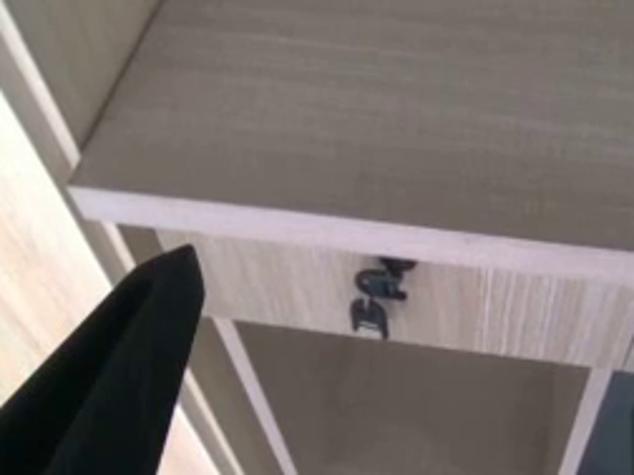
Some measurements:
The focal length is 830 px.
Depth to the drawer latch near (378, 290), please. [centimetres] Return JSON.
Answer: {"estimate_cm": 47.1}
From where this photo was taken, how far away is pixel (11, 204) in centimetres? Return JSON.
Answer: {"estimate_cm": 50.0}
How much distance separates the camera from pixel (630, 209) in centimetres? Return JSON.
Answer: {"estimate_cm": 41.4}
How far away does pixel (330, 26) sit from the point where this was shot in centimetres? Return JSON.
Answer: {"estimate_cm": 52.4}
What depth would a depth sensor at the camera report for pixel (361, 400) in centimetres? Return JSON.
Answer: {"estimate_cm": 101.6}
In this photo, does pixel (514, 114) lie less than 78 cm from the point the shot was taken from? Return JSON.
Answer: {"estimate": true}
